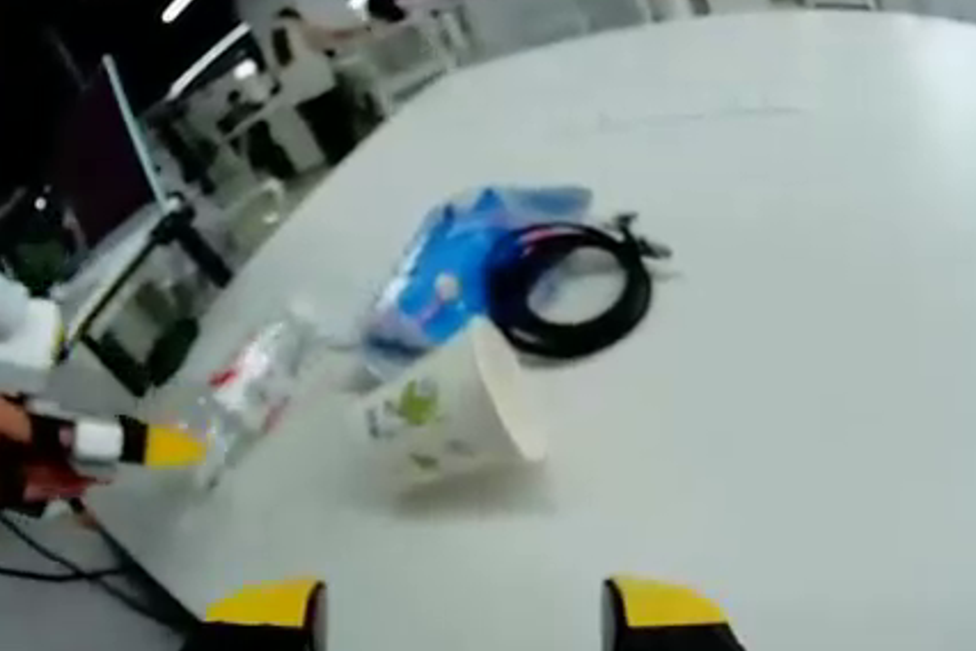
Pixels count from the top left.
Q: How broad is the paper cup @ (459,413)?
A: approx. 5.6 centimeters
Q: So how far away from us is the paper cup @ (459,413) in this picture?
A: approx. 20.9 centimeters
